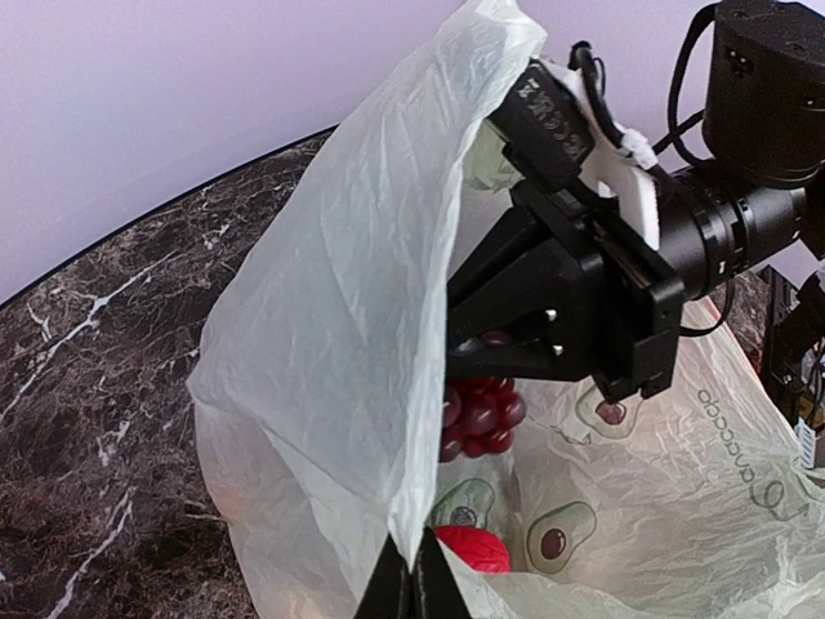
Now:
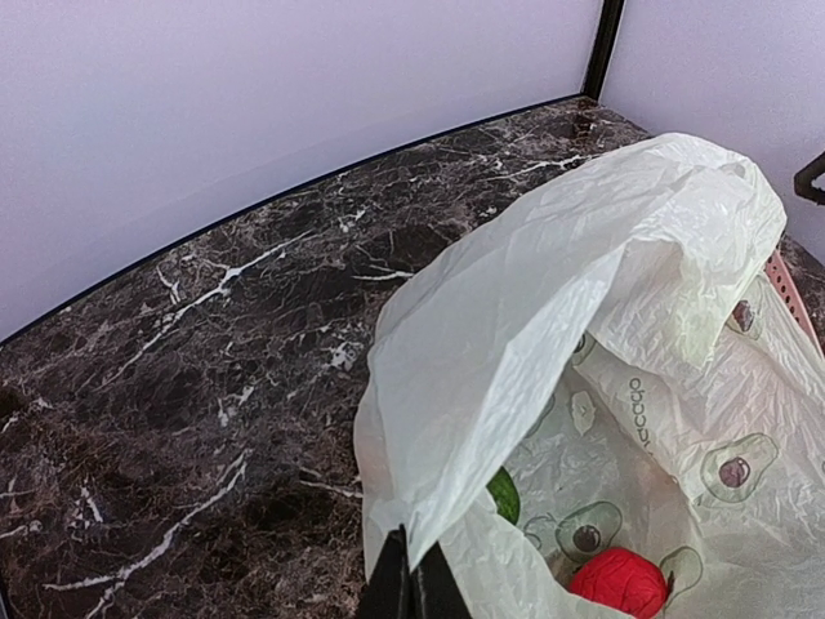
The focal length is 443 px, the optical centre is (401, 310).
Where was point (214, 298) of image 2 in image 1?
[84, 331]
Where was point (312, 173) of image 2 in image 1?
[177, 190]
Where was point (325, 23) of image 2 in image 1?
[182, 33]
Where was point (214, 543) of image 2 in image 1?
[114, 589]
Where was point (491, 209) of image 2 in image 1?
hidden
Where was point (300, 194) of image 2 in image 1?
[165, 212]
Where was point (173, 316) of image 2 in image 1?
[46, 355]
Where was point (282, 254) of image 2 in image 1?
[148, 278]
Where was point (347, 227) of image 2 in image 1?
[211, 244]
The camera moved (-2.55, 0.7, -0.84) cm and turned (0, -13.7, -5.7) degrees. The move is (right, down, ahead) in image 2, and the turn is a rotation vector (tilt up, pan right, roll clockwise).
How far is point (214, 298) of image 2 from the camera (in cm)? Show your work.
Same point in image 1: (84, 331)
Lens distortion: too large to triangulate
Depth ≈ 42.8 cm
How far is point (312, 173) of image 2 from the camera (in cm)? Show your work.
Same point in image 1: (177, 190)
Lens distortion: too large to triangulate
Depth ≈ 56.5 cm
